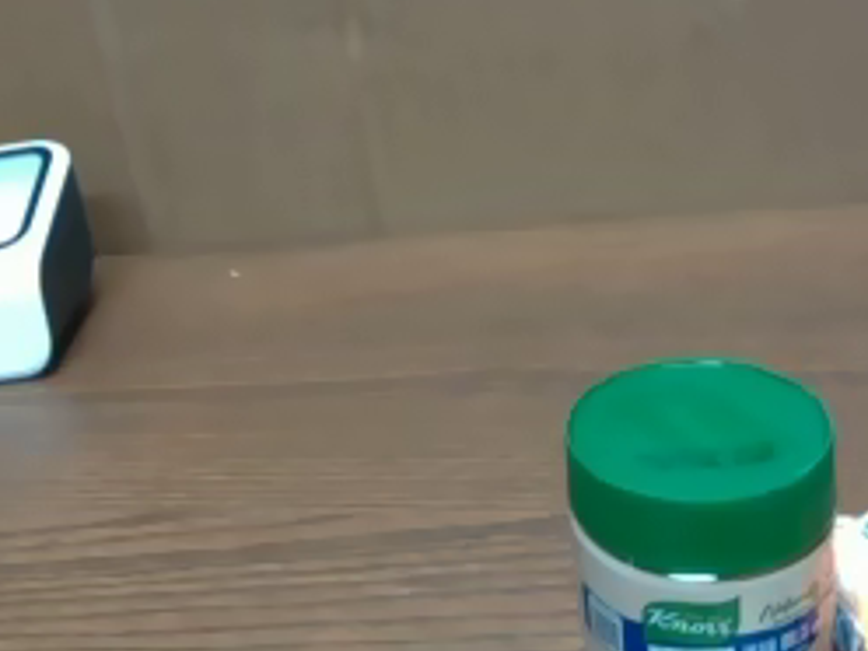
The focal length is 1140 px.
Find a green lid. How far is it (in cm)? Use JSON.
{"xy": [698, 435], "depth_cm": 28.5}
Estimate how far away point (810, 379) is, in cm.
43.9
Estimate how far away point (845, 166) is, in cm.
55.8
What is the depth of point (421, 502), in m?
0.420
